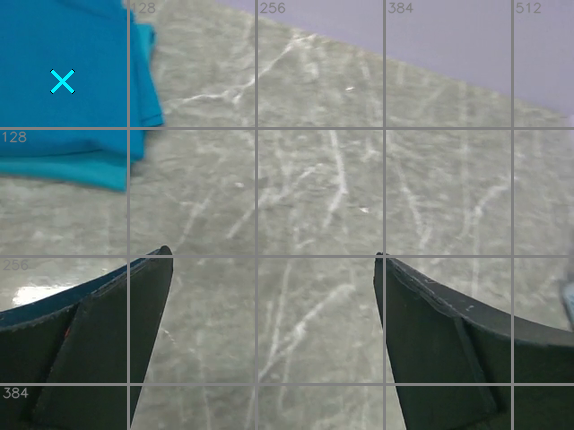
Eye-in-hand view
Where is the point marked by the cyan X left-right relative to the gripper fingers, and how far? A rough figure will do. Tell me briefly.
Looks like 206 mm left.
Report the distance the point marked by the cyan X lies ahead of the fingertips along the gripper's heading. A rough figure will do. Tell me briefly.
222 mm forward.
